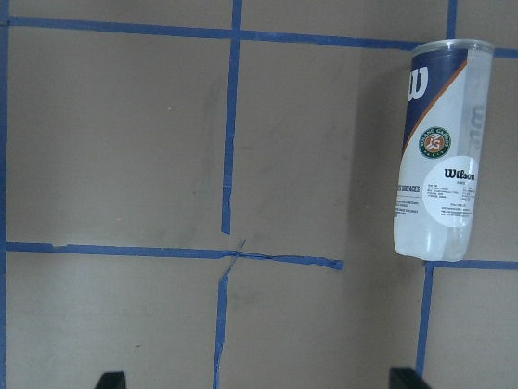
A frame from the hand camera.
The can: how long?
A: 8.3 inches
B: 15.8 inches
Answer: A: 8.3 inches
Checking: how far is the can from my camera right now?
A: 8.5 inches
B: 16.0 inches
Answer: B: 16.0 inches
